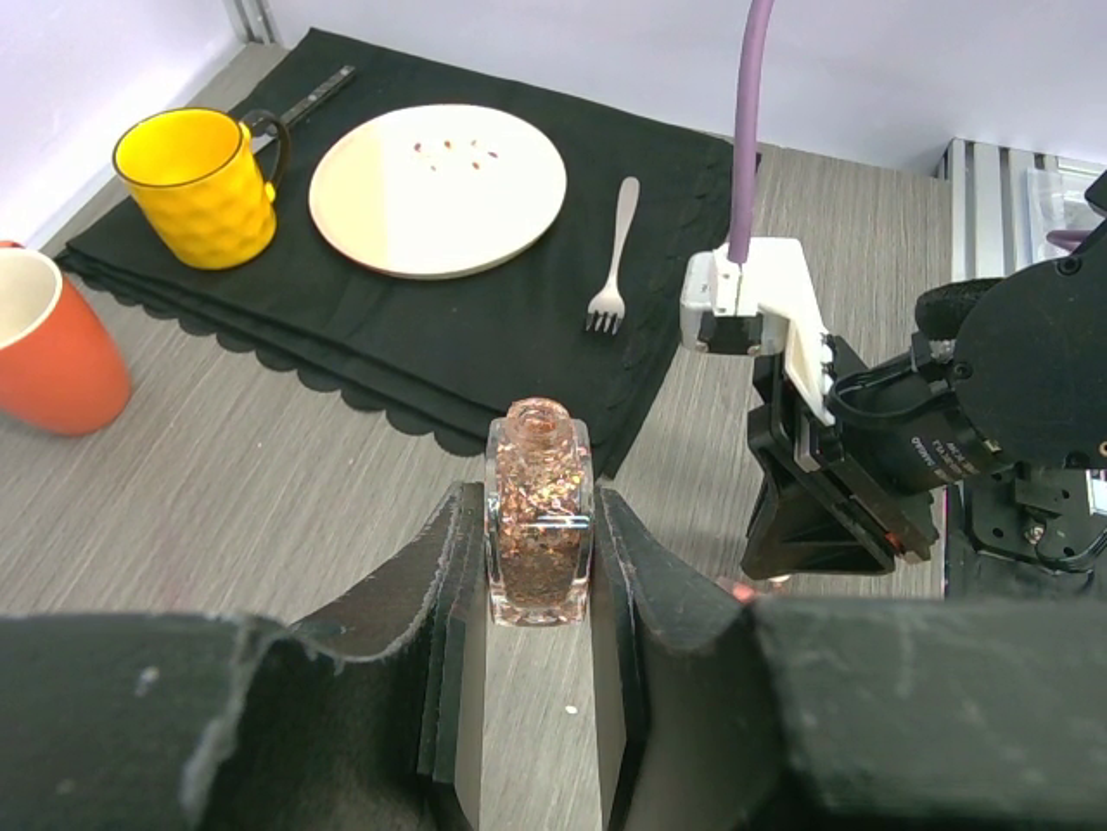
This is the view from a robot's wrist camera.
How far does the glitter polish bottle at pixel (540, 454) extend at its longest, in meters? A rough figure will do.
0.05 m.
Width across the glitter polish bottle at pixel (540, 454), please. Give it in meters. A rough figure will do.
0.02 m.
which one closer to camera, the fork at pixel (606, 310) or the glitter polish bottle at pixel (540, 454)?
The glitter polish bottle.
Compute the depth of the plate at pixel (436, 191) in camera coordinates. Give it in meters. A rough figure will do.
0.56 m.
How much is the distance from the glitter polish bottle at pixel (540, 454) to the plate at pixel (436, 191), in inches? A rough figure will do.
20 in.
